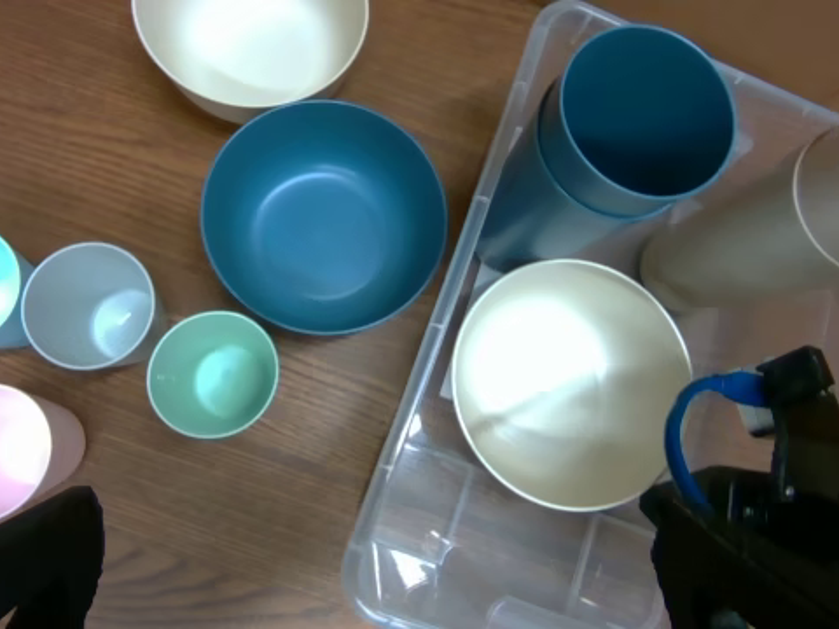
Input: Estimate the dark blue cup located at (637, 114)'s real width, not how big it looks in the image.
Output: 0.090 m.
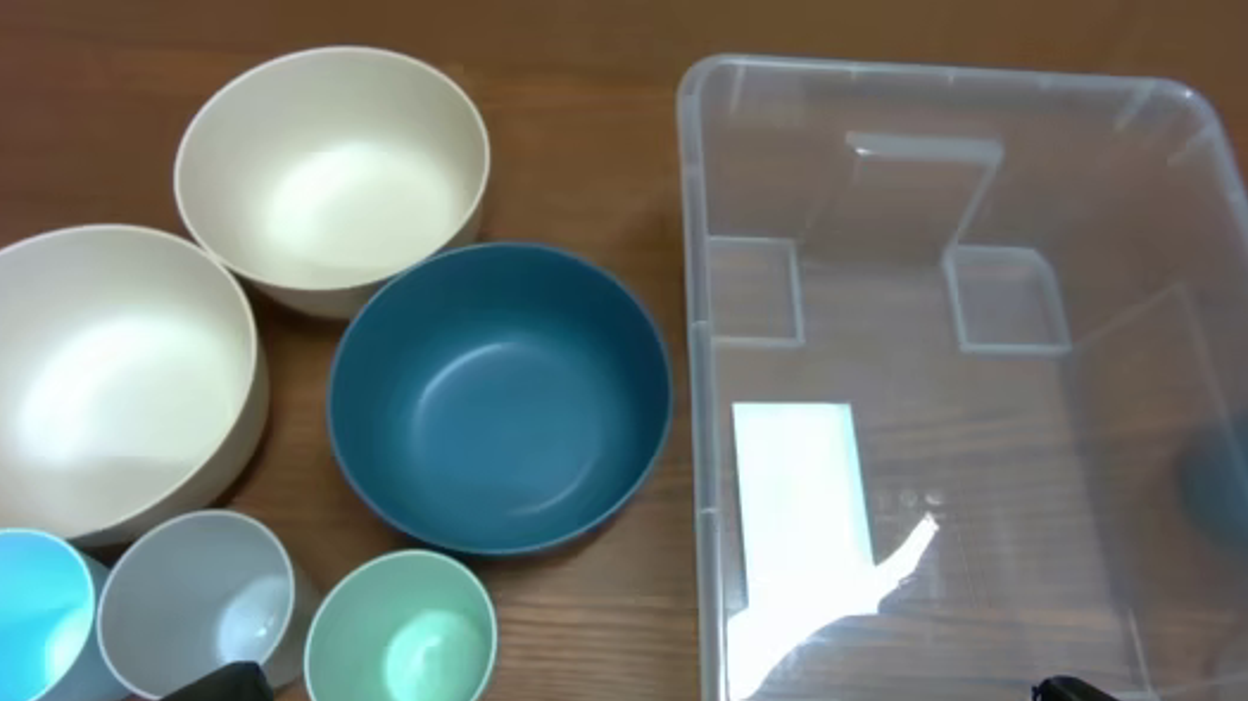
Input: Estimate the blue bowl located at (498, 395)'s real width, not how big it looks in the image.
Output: 0.168 m.
